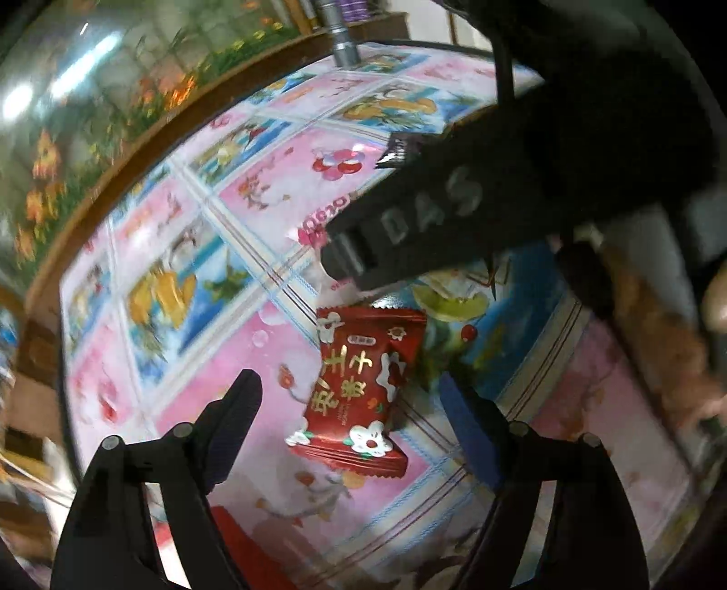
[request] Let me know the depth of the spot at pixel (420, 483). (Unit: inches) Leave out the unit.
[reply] 4
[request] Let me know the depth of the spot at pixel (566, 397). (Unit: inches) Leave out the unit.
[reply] 4
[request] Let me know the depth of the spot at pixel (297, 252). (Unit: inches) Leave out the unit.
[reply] 7
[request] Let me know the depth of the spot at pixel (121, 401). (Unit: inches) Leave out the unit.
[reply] 6
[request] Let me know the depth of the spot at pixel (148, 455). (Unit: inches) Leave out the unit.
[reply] 2
